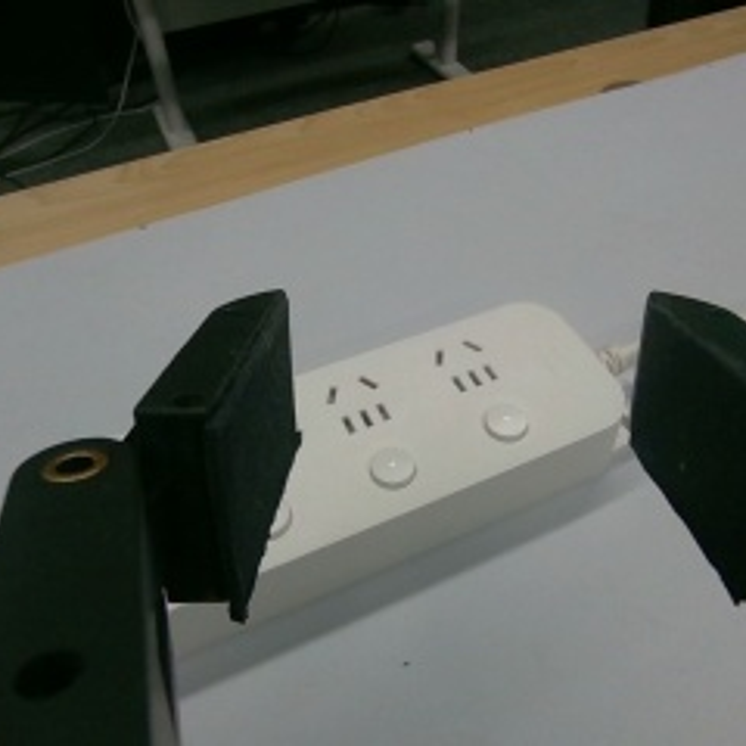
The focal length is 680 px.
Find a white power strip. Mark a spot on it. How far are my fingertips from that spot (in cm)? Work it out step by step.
Where the fingertips would meet: at (446, 344), depth ~ 10.8 cm
White power strip: at (458, 424), depth ~ 22.7 cm
Ahead = object depth - fingertip depth = 22.7 - 10.8 = 11.9 cm
Right of the fingertips ~ 0.9 cm
Down from the fingertips ~ 2.2 cm
Total distance = sqrt(ahead**2 + right**2 + down**2) = sqrt(11.9**2 + 0.9**2 + 2.2**2) = 12.1 cm
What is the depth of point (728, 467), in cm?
8.5
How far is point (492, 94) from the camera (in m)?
0.488
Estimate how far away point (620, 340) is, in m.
0.301
